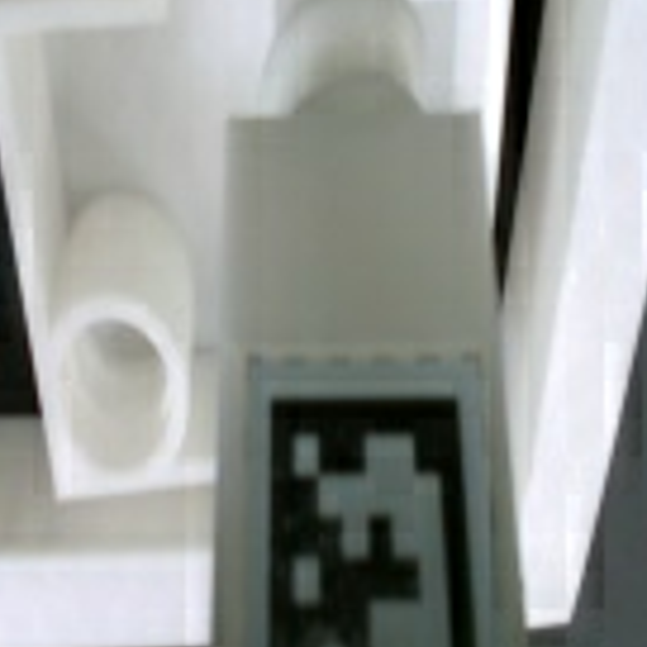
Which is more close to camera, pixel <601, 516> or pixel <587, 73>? pixel <587, 73>
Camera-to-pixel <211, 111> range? about 7.0in
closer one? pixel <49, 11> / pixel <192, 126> pixel <49, 11>
